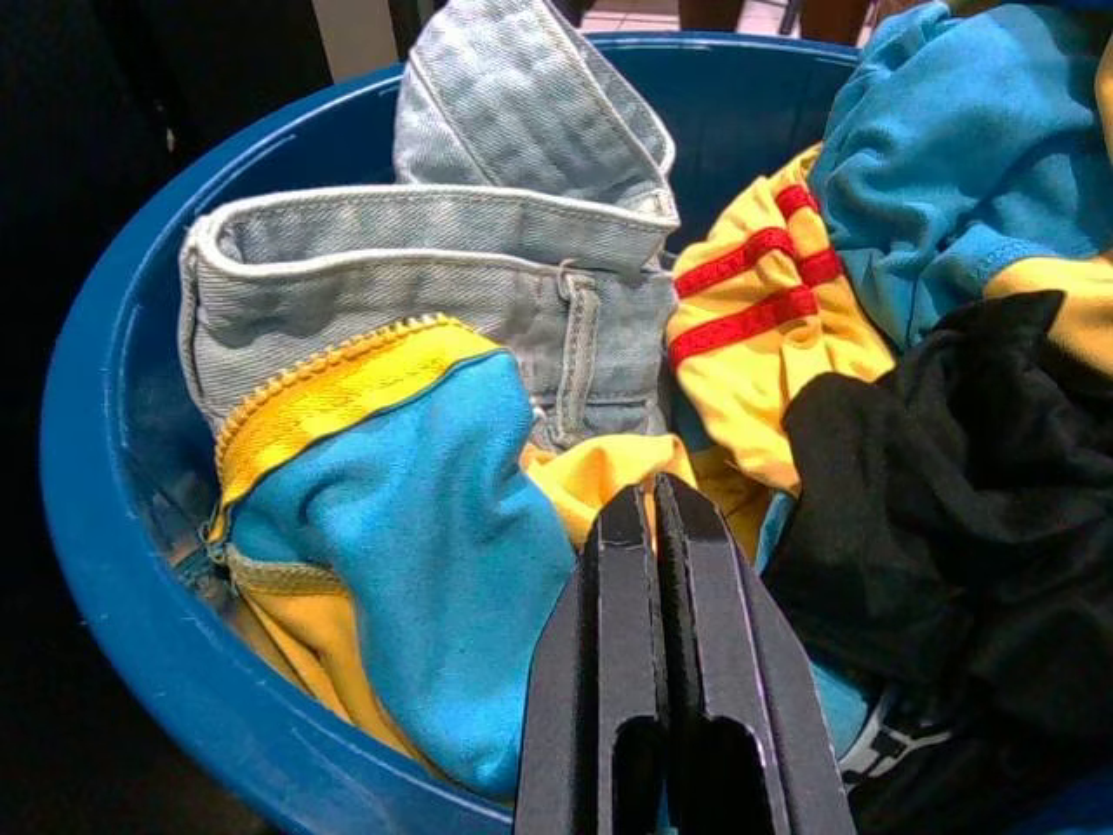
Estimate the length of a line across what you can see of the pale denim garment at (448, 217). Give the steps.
Physical size: about 12.4 cm
Opposite edges: (228, 204), (669, 231)
Apparent size = sqrt((669 - 228)^2 + (231 - 204)^2) = 442 px
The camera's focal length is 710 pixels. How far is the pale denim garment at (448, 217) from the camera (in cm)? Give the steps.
Depth = focal length * physical size / apparent size = 710 * 12.4 / 442 = 19.9 cm
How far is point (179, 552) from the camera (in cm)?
15.2
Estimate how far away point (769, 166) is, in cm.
30.3
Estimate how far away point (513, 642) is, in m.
0.15
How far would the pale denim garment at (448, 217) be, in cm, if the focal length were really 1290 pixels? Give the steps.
Depth = focal length * physical size / apparent size = 1290 * 12.4 / 442 = 36.2 cm
